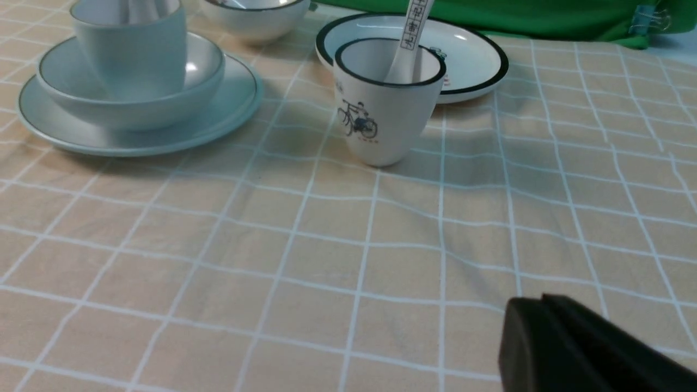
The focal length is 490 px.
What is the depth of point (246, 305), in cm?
27.2
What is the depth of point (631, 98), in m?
0.507
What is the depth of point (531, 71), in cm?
53.6
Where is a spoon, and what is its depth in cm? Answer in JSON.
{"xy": [400, 75], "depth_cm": 37.0}
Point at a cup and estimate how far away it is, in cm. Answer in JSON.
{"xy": [385, 109], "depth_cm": 32.9}
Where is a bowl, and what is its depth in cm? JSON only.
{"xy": [68, 80], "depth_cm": 35.8}
